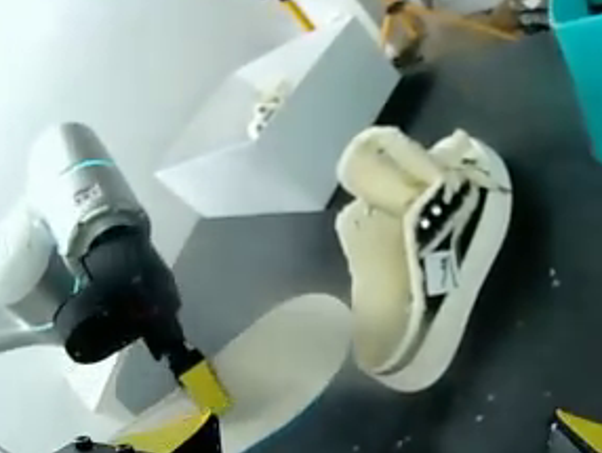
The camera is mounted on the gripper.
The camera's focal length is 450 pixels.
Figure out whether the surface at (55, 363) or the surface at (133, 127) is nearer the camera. The surface at (55, 363), it seems.
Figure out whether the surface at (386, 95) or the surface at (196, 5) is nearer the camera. The surface at (386, 95), it seems.
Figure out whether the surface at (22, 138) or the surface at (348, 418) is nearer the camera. The surface at (348, 418), it seems.
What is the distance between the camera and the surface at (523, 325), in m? Around 0.31 meters.
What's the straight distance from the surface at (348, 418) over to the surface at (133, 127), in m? Around 1.60 meters, point to point.
